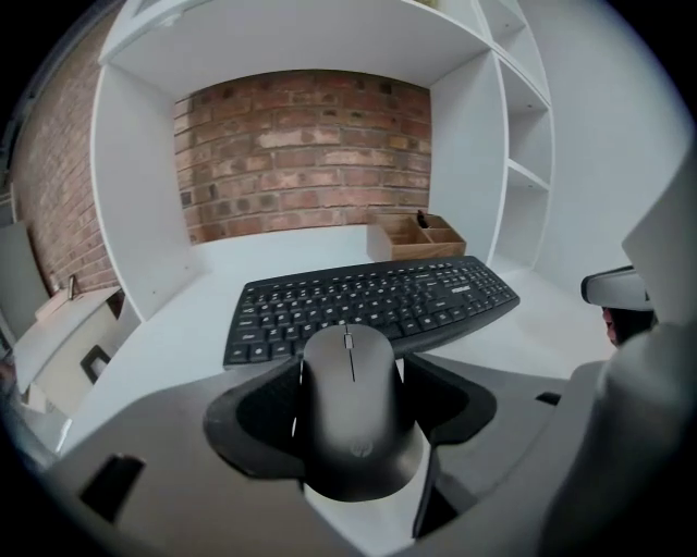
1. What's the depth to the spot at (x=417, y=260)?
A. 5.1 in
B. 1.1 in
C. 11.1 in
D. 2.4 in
C. 11.1 in
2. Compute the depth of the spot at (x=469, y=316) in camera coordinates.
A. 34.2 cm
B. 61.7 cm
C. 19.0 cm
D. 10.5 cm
C. 19.0 cm
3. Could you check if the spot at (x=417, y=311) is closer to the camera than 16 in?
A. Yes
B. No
A. Yes
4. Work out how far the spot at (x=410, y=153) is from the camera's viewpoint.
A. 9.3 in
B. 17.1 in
B. 17.1 in
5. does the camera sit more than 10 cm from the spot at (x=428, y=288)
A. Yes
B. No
A. Yes
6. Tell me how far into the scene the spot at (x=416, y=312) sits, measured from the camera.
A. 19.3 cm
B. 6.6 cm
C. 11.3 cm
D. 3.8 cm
A. 19.3 cm
